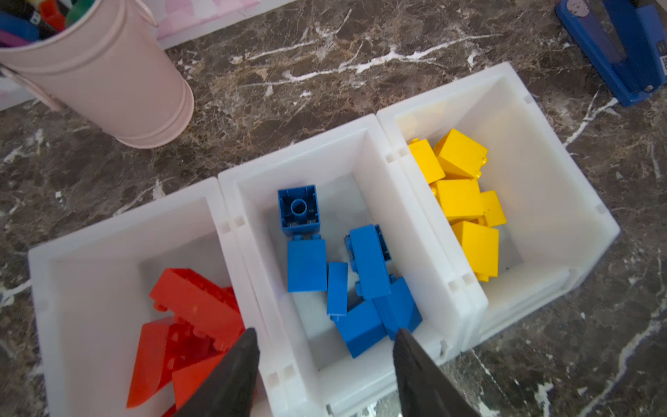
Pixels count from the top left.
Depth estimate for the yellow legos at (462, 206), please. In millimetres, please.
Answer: 206 mm
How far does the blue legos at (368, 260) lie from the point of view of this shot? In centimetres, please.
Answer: 16.9 cm
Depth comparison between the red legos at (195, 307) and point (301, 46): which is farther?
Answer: point (301, 46)
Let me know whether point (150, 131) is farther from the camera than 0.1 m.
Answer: yep
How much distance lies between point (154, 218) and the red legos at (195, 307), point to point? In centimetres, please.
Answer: 6.1 cm
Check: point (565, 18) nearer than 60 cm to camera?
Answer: yep
